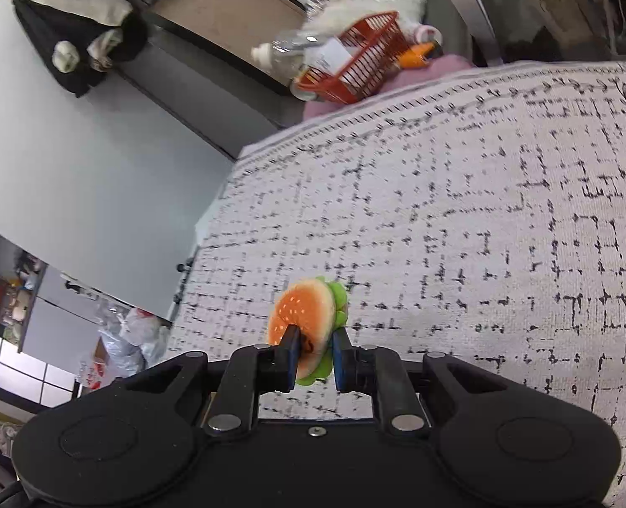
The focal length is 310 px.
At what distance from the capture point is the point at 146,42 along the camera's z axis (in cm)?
86.8

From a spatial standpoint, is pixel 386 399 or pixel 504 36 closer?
pixel 386 399

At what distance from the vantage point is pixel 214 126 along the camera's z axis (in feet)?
4.444

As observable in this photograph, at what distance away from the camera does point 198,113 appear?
1.282 m

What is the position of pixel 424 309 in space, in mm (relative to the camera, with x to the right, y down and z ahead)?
(90, 44, 239)

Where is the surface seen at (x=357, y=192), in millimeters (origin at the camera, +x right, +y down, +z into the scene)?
(51, -71, 352)

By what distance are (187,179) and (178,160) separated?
0.108 meters

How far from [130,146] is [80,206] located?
352mm

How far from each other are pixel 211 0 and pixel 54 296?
7.281 ft

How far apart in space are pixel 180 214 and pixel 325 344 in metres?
1.425

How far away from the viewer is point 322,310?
5.35 inches

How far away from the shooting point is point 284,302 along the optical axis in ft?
0.495

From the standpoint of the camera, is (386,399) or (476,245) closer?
(386,399)

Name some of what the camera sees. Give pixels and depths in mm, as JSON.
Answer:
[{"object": "plush hamburger", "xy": [305, 321], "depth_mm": 138}]

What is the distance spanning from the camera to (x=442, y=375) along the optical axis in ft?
0.249

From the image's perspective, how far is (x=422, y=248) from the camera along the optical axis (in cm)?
26.6

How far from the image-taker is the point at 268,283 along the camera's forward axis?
1.278 ft

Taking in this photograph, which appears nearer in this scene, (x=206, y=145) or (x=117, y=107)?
(x=117, y=107)
